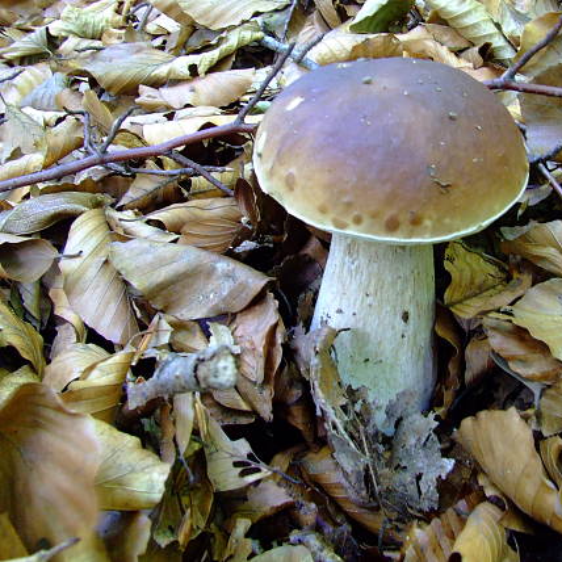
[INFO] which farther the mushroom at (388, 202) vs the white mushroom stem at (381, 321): the white mushroom stem
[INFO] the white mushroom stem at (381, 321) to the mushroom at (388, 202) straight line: 0.079 m
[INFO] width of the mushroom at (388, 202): 0.086 m
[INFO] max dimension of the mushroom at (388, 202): 0.128 m
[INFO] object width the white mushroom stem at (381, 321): 0.050 m
